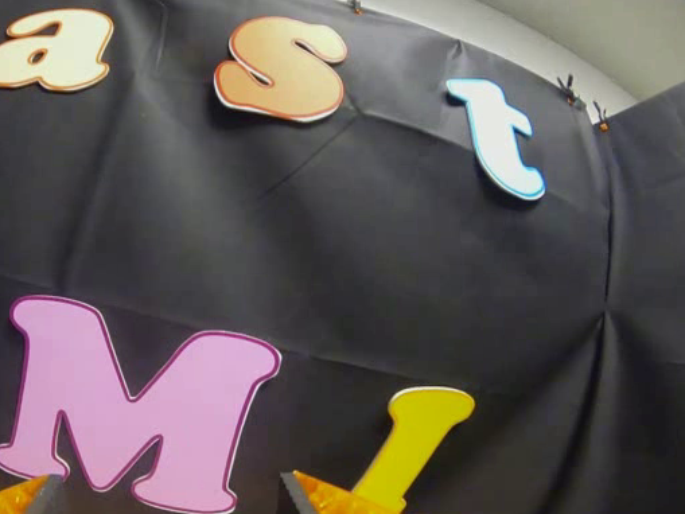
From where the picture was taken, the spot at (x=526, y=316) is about 27.8 inches away.
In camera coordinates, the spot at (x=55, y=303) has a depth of 17.2 inches.
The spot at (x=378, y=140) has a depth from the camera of 25.7 inches.
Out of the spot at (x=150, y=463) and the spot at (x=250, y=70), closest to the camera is the spot at (x=150, y=463).
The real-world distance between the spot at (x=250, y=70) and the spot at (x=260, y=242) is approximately 12.5 inches.
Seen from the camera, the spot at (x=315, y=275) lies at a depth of 22.8 inches.
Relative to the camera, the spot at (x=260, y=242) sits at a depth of 22.0 inches.
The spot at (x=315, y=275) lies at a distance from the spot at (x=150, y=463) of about 14.3 inches.
